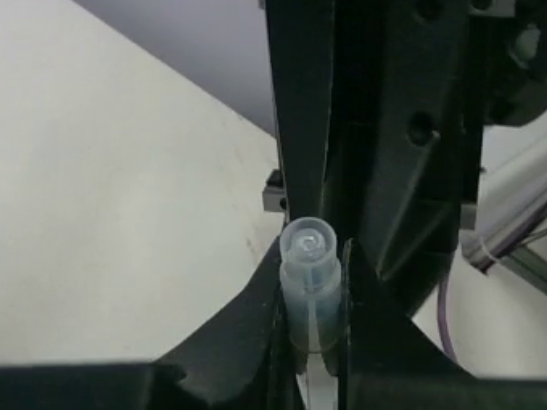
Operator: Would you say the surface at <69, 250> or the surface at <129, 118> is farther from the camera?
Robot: the surface at <129, 118>
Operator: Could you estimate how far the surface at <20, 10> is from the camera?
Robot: 651 mm
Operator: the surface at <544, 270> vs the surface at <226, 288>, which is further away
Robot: the surface at <544, 270>
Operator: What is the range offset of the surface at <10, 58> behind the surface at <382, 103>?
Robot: 421 mm
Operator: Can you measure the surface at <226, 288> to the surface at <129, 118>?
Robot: 204 mm
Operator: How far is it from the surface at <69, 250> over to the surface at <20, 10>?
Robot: 295 mm
